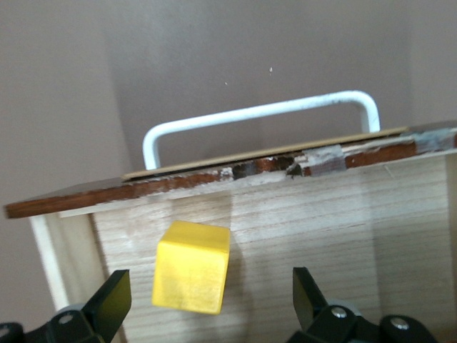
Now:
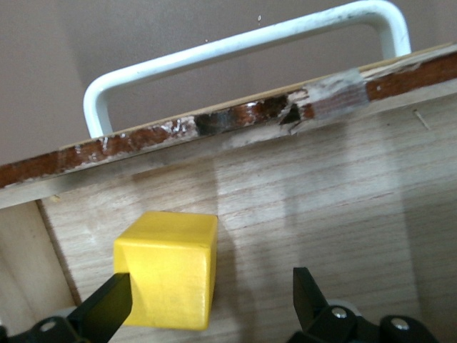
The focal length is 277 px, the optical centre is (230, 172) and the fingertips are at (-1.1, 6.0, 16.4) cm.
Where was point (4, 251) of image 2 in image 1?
[69, 248]
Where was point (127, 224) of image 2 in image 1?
[159, 233]
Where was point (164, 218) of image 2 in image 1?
[191, 229]
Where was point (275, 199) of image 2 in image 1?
[275, 222]
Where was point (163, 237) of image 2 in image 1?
[193, 242]
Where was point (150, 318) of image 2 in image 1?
[178, 302]
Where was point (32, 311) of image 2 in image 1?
[84, 295]
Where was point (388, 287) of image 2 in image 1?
[357, 296]
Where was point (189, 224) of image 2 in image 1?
[211, 234]
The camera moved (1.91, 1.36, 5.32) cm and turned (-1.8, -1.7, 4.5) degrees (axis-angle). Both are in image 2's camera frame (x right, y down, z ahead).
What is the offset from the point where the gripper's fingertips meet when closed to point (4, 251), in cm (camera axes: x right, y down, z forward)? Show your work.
Match in image 1: (69, 248)
Lens distortion: small
Corrected for the turn = (69, 248) rotated by (1.8, 1.7, -4.5) degrees = (87, 249)
Disparity in x = 87 - 4 = 83 px
Pixels from centre = 87 - 230 = -143 px
Depth = (focal length * move right - pixels from centre * move ahead) / disparity = (277 * 1.91 - (-143) * 5.32) / 83 = (529.07 - (-760.76)) / 83 = 1289.83 / 83 = 15.5 cm
Right of the camera ≈ -12.8 cm
Down from the camera ≈ 4.4 cm
From the fingertips = (right, down, depth) - fingertips = (-12.8, 4.4, 15.5) - (-1.1, 6.0, 16.4) = (-11.7, -1.6, -0.9) cm
Would closing now pinch that exact spot? no
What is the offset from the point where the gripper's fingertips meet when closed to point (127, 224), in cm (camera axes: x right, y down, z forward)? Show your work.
Match in image 1: (159, 233)
Lens distortion: small
Corrected for the turn = (159, 233) rotated by (1.8, 1.7, -4.5) degrees = (173, 229)
Disparity in x = 173 - 127 = 46 px
Pixels from centre = 173 - 230 = -57 px
Depth = (focal length * move right - pixels from centre * move ahead) / disparity = (277 * 1.91 - (-57) * 5.32) / 46 = (529.07 - (-303.24)) / 46 = 832.31 / 46 = 18.1 cm
Right of the camera = (x - centre x) * depth / focal length = (127 - 230) * 18.1 / 277 = -6.7 cm
Down from the camera = (y - centre y) * depth / focal length = (224 - 172) * 18.1 / 277 = 3.4 cm
From the fingertips = (right, down, depth) - fingertips = (-6.7, 3.4, 18.1) - (-1.1, 6.0, 16.4) = (-5.6, -2.6, 1.7) cm
Would closing now pinch that exact spot? no
